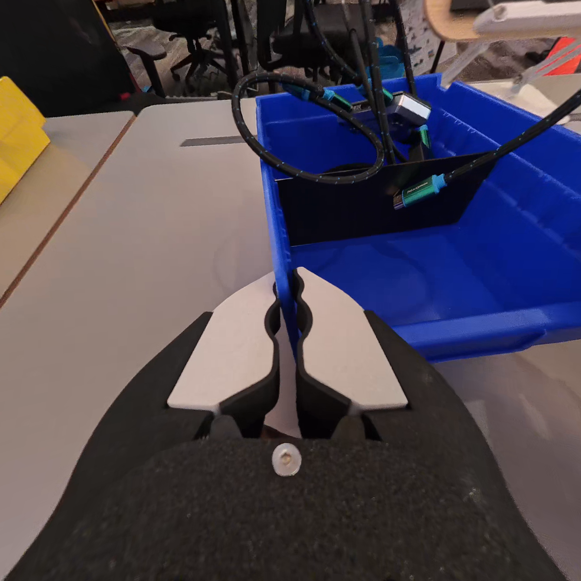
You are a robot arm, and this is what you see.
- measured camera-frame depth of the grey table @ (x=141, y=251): 297mm
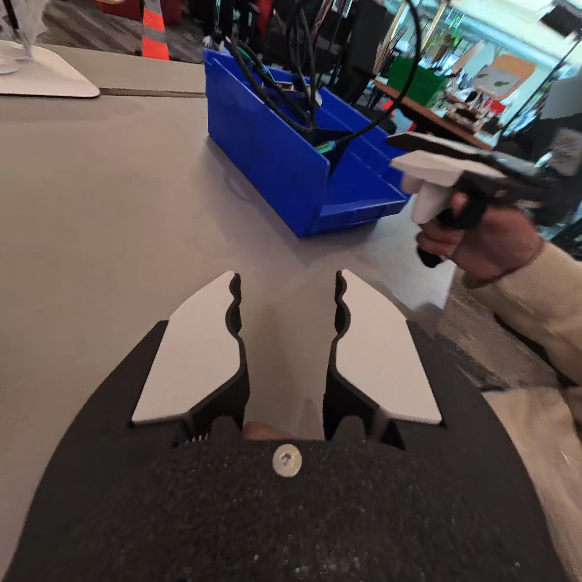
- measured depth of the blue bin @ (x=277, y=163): 292mm
